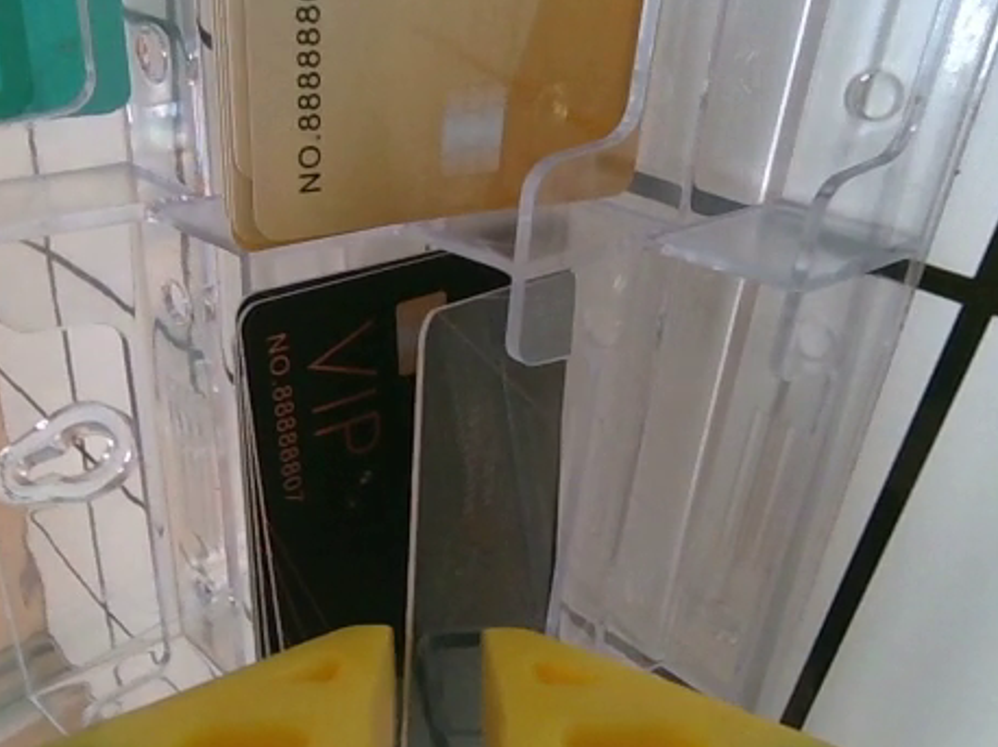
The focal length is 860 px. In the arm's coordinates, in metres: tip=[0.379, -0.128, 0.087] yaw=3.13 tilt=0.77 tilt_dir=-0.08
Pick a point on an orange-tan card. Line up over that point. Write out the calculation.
Orange-tan card: at (430, 22)
Spot straight below the gripper: (756, 425)
Gap right in the picture ≈ -0.022 m
Gap up in the picture ≈ 0.064 m
Picture right, in the arm's axes = (cos(yaw), sin(yaw)) = (cos(3.13), sin(3.13)) = (-1.000, 0.012)
Picture up, in the arm's axes = (-sin(yaw), cos(yaw)) = (-0.012, -1.000)
Move = gap right × picture right + gap up × picture up = -0.022 × (-1.000, 0.012) + 0.064 × (-0.012, -1.000) = (0.021, -0.064) m
Target = tip + move = (0.379, -0.128) + (0.021, -0.064) = (0.400, -0.192) m
Length of the move = √(0.021² + (-0.064)²) = 0.067 m
Lined up already (within 0.02 m)? 0.067 ≥ 0.02, so no
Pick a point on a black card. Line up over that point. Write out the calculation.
Black card: at (317, 480)
Spot straight below the gripper: (756, 425)
Gap right in the picture ≈ -0.032 m
Gap up in the picture ≈ 0.006 m, ignoring height (the point only appears below the landing spot because of the viewpoint)
Picture right, in the arm's axes = (cos(yaw), sin(yaw)) = (cos(3.13), sin(3.13)) = (-1.000, 0.012)
Picture up, in the arm's axes = (-sin(yaw), cos(yaw)) = (-0.012, -1.000)
Move = gap right × picture right + gap up × picture up = -0.032 × (-1.000, 0.012) + 0.006 × (-0.012, -1.000) = (0.032, -0.006) m
Target = tip + move = (0.379, -0.128) + (0.032, -0.006) = (0.411, -0.134) m
Length of the move = √(0.032² + (-0.006)²) = 0.033 m
Lined up already (within 0.02 m)? 0.033 ≥ 0.02, so no
